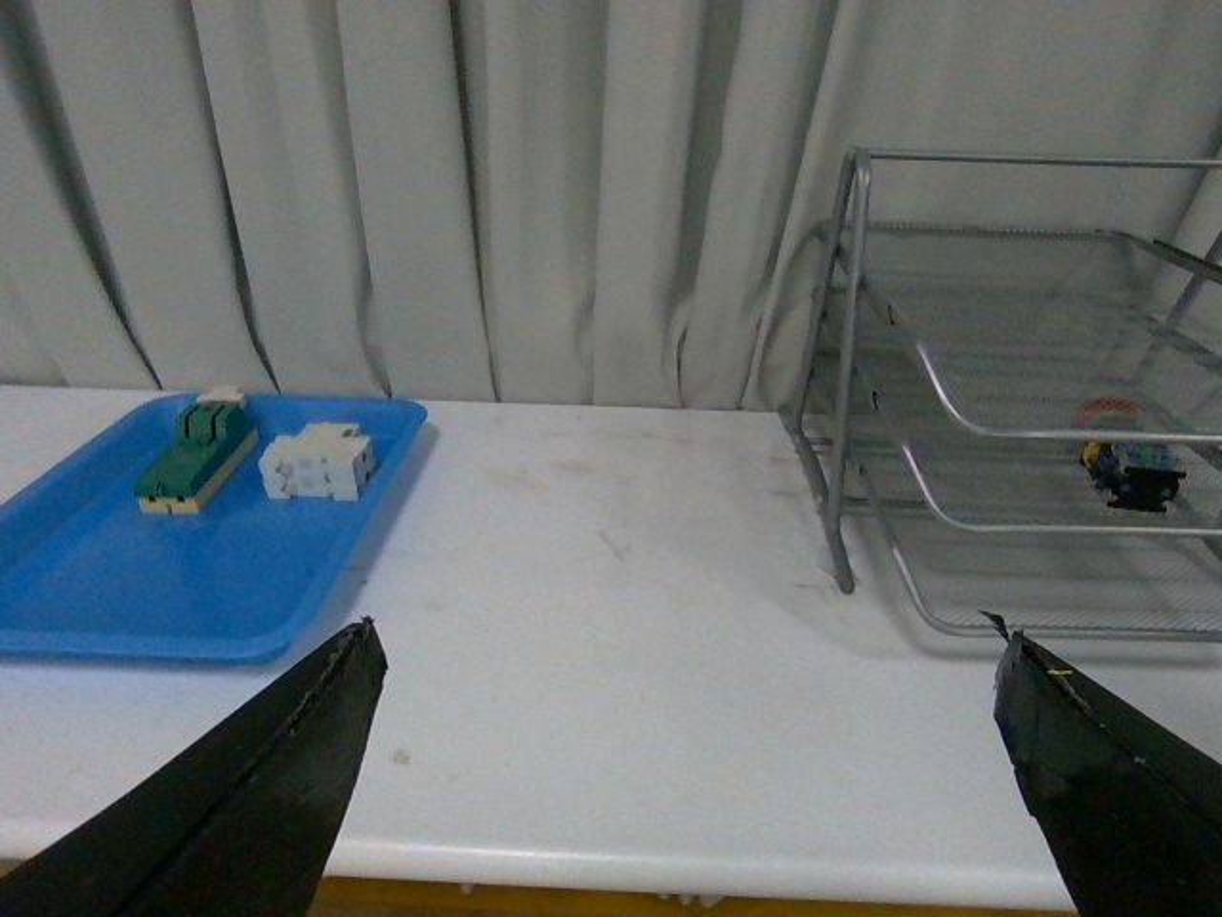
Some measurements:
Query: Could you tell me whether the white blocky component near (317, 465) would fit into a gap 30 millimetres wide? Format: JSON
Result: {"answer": false}
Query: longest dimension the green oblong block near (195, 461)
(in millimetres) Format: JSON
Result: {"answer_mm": 119}
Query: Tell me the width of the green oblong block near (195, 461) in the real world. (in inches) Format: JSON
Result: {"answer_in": 2.1}
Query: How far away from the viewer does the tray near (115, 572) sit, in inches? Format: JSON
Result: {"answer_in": 20.6}
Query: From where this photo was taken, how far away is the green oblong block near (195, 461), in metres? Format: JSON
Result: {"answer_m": 0.586}
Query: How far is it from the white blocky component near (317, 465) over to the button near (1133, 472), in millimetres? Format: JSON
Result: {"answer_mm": 615}
